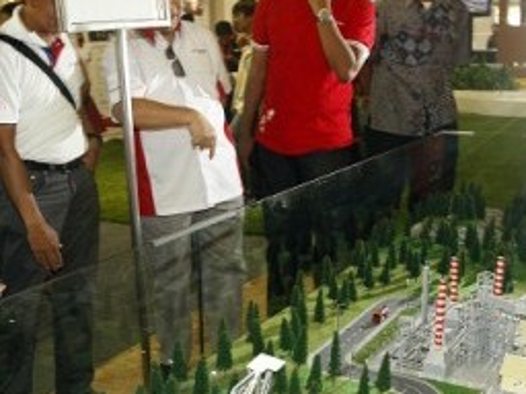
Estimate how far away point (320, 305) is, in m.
3.06
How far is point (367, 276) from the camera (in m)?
3.39
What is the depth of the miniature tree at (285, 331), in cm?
276.2
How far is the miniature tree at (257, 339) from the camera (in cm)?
273.8
